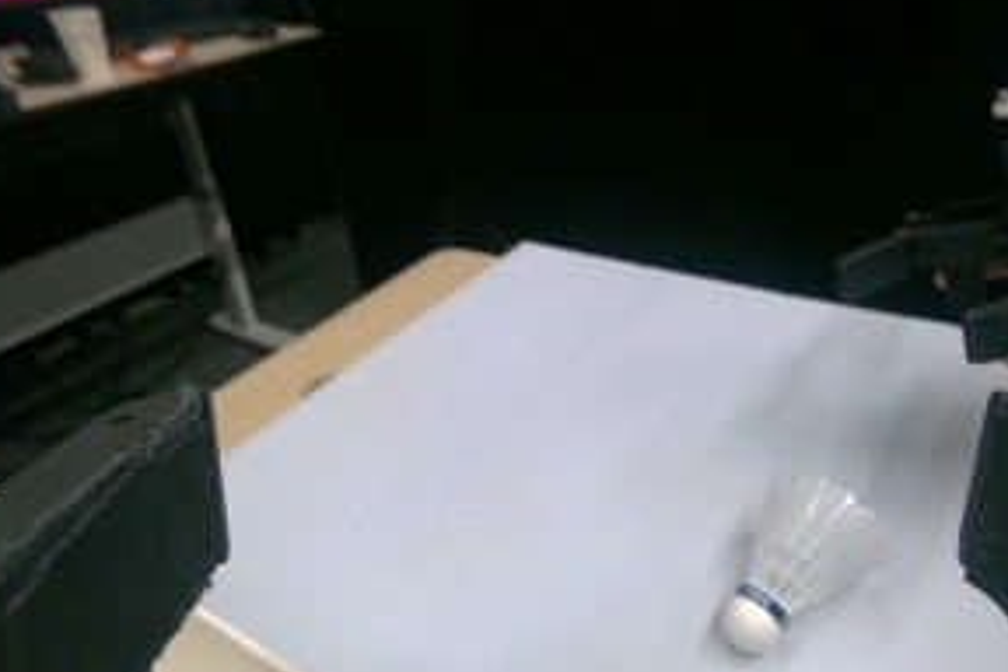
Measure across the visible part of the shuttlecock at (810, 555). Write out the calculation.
True size ≈ 8.0 cm
Edge pixels: (762, 652), (842, 492)
Size in the image = √((842 − 762)² + (652 − 492)²) = 179 px
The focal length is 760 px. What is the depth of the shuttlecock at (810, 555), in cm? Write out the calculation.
Depth = focal length × true size / size in the image = 760 × 8.0 / 179 = 34.0 cm
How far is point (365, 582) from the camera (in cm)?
39.0
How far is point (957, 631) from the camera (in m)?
0.340
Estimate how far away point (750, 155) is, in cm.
114.4
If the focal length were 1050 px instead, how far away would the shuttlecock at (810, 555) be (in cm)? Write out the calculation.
Depth = focal length × true size / size in the image = 1050 × 8.0 / 179 = 46.9 cm
